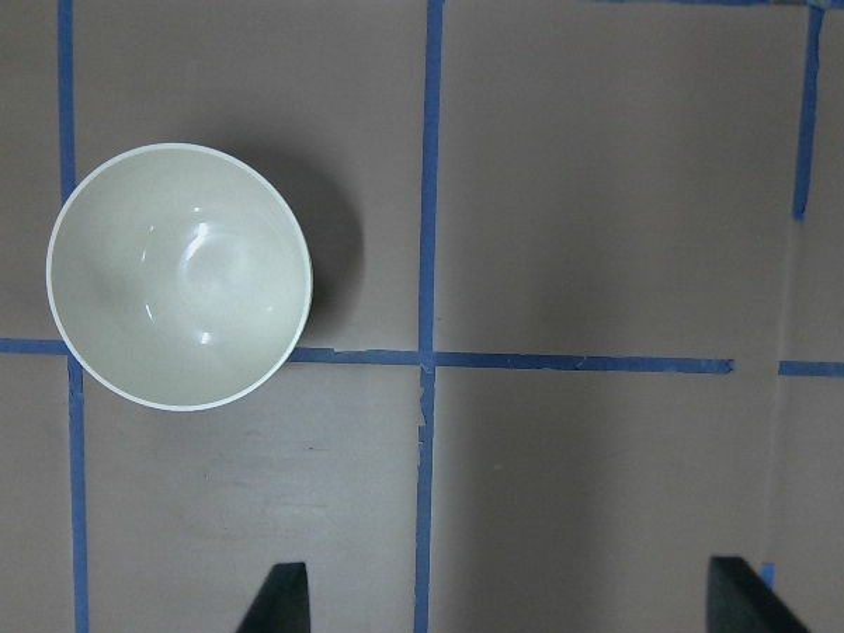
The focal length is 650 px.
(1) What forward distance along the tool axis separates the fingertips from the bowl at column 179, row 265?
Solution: It's 0.285 m.
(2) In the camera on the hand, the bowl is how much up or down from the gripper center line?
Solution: 0.075 m up in the wrist view.
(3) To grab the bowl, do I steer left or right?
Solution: Pretty sure it's left.
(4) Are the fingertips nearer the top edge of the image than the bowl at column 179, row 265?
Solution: No.
